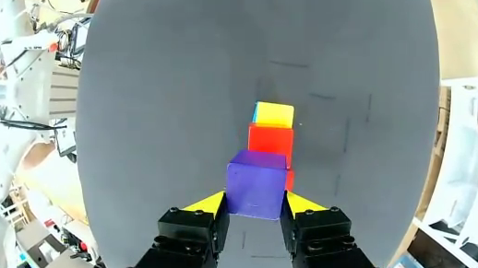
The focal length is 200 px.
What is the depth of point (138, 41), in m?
0.23
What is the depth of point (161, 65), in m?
0.24
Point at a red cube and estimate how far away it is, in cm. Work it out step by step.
Position in the image: (267, 138)
Edges: (248, 143), (292, 148)
Size in pixels = √((292 − 248)² + (148 − 143)²) = 44 px
Physical size ≈ 3.1 cm
Distance = focal length × physical size / size in pixels = 200 × 3.1 / 44 = 14.1 cm
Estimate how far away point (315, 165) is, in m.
0.26
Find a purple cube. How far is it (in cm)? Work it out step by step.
Position in the image: (256, 173)
Edges: (227, 181), (284, 188)
Size in pixels = √((284 − 227)² + (188 − 181)²) = 57 px
Physical size ≈ 2.9 cm
Distance = focal length × physical size / size in pixels = 200 × 2.9 / 57 = 10.2 cm
